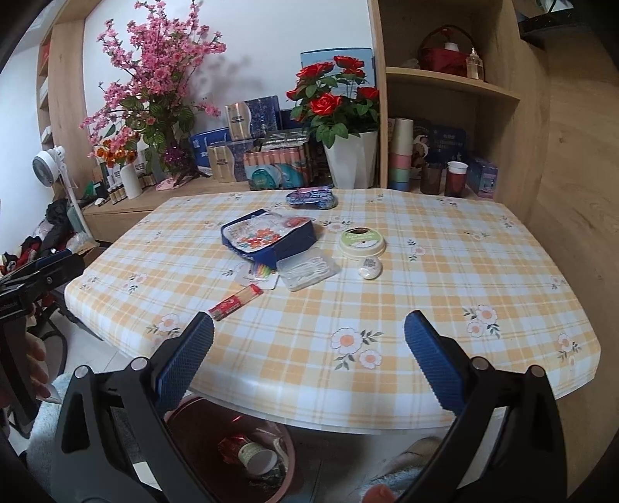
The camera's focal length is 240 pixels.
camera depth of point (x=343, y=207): 0.576 m
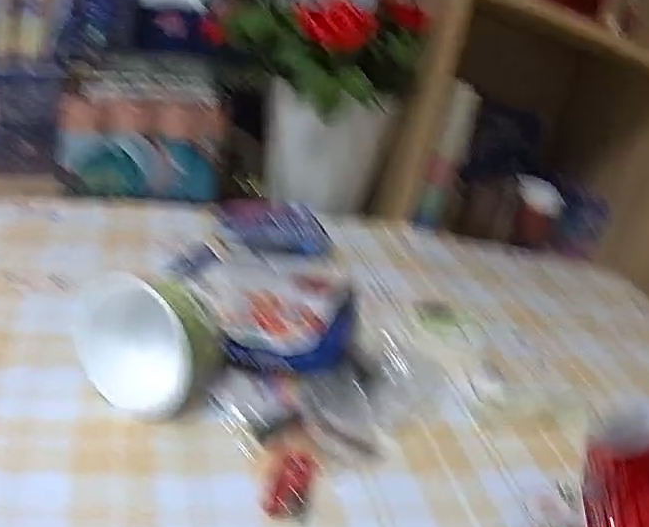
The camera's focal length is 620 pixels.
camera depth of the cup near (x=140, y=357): 0.370 m
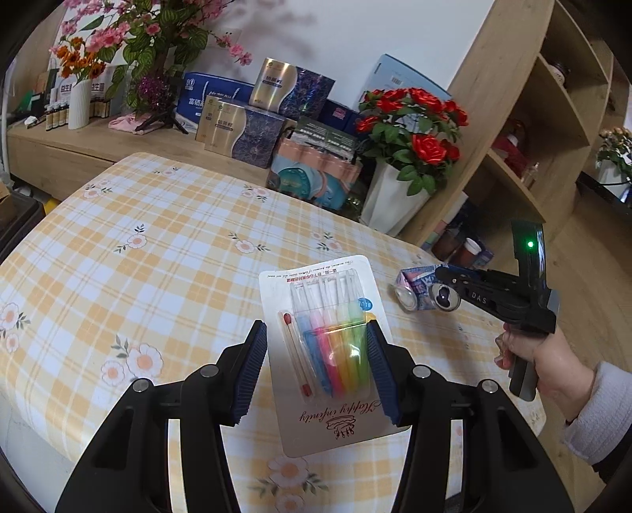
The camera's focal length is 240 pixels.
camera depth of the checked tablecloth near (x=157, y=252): 0.280 m
